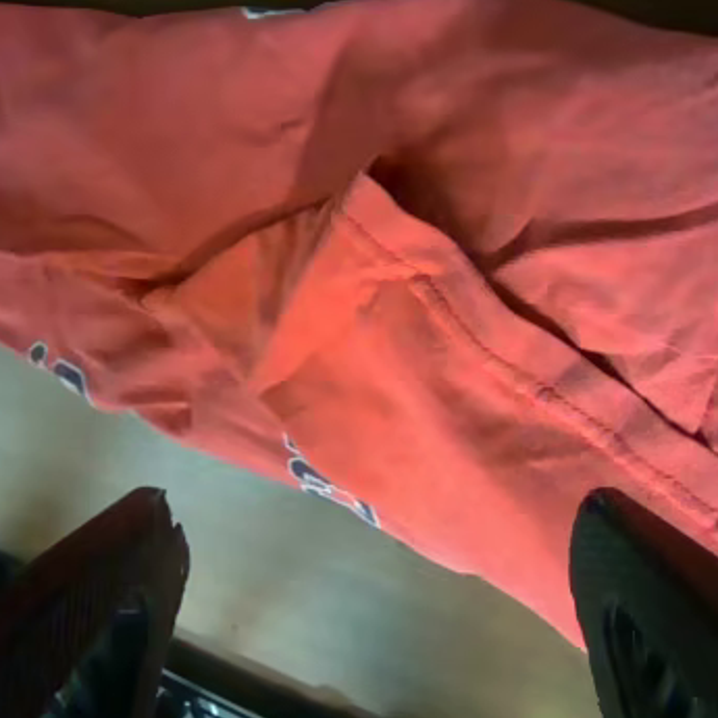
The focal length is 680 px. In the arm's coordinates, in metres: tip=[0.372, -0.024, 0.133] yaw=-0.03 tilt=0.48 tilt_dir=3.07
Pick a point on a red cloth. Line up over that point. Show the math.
Red cloth: pixel (411, 227)
Going straight down, the gripper lands at: (543, 366)
Error right in the picture ≈ -0.035 m
Error up in the picture ≈ 0.033 m
Picture right, in the arm's axes = (cos(yaw), sin(yaw)) = (cos(-0.03), sin(-0.03)) = (1.000, -0.030)
Picture up, in the arm's axes = (-sin(yaw), cos(yaw)) = (0.030, 1.000)
Move = error right · picture right + error up · picture up = -0.035 · (1.000, -0.030) + 0.033 · (0.030, 1.000) = (-0.034, 0.034) m
Target = tip + move = (0.372, -0.024) + (-0.034, 0.034) = (0.338, 0.010) m
Length of the move = √((-0.034)² + 0.034²) = 0.048 m
Lined up to begin with (within 0.02 m)? 0.048 ≥ 0.02, so no
